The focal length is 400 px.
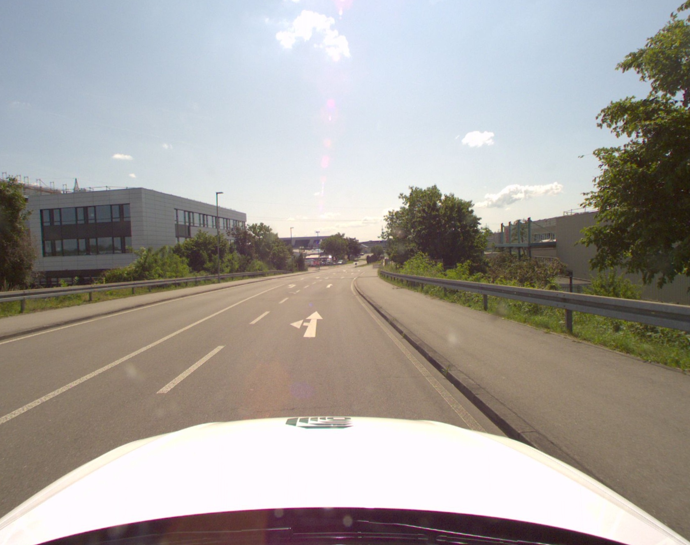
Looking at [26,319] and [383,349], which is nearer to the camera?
[383,349]

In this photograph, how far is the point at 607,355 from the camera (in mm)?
5795

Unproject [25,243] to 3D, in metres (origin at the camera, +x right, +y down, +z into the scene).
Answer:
(-13.28, -1.20, 15.42)

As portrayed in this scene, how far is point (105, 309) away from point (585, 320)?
1414 centimetres

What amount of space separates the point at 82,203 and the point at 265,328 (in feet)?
181

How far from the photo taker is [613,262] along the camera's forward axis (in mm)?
9944

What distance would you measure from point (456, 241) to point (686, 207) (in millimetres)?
23592

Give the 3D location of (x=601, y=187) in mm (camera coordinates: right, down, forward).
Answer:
(6220, -2065, 10345)

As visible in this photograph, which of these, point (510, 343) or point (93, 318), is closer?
point (510, 343)

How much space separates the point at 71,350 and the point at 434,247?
93.7ft

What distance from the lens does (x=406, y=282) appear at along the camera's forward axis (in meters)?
23.3

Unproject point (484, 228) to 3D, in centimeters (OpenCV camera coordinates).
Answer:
(1285, -415, 3874)

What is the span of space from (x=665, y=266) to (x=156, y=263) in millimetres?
25861

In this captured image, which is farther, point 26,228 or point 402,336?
point 26,228

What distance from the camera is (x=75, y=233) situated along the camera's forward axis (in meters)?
52.1

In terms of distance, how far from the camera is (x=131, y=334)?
28.8ft

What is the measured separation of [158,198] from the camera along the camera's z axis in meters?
54.7

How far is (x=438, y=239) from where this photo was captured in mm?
32163

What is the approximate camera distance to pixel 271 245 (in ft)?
205

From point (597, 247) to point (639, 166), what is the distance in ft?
6.32

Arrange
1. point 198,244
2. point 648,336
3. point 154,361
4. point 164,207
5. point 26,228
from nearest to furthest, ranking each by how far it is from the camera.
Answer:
point 154,361 → point 648,336 → point 26,228 → point 198,244 → point 164,207

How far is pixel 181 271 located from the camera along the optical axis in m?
28.6

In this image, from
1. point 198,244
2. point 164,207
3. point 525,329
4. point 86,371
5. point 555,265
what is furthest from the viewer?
point 164,207
